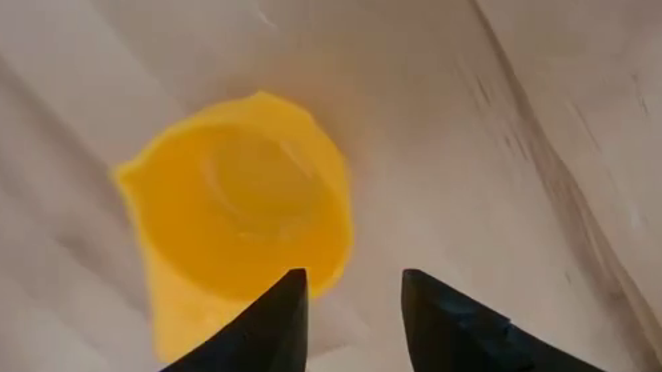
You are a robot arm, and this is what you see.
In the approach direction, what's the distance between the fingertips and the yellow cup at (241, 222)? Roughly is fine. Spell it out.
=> Forty-eight millimetres
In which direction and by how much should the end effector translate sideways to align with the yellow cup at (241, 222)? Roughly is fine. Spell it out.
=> Left by thirty-eight millimetres
